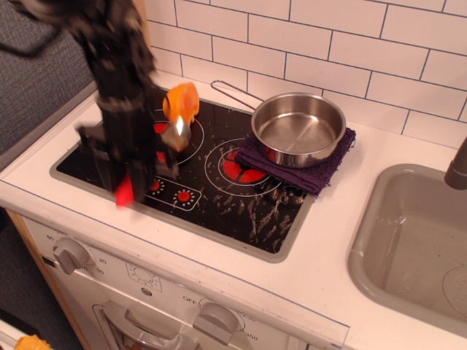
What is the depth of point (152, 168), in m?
0.408
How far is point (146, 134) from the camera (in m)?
0.410
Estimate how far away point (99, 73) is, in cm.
35.3
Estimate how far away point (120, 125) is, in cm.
38.1
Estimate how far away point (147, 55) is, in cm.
36.4
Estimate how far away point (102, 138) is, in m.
0.402
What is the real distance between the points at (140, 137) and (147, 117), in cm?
2.0
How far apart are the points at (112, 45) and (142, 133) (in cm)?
8.0
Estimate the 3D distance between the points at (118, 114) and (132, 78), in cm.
3.4
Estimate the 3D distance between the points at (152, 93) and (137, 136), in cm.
4.2
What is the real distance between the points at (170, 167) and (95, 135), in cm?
7.4
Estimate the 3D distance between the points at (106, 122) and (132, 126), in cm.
2.4
